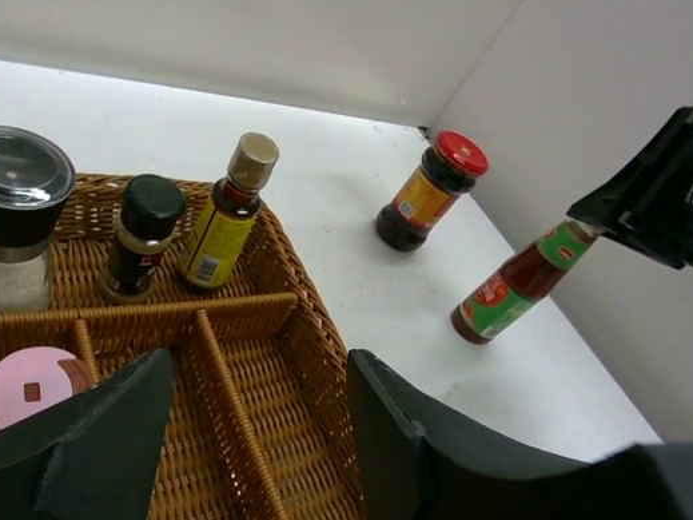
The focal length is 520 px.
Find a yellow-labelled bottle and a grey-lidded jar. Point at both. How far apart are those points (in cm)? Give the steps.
Yellow-labelled bottle: at (227, 215), depth ≈ 36.7 cm
Grey-lidded jar: at (11, 175), depth ≈ 26.6 cm
Difference in the image plane ≈ 10.3 cm
Depth difference = 36.7 − 26.6 = 10.1 cm
Distance = √(difference in the image plane² + depth difference²) = √(10.3² + 10.1²) = 14.4 cm
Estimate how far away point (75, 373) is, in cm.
24.0
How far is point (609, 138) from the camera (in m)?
0.695
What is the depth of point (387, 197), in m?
0.697
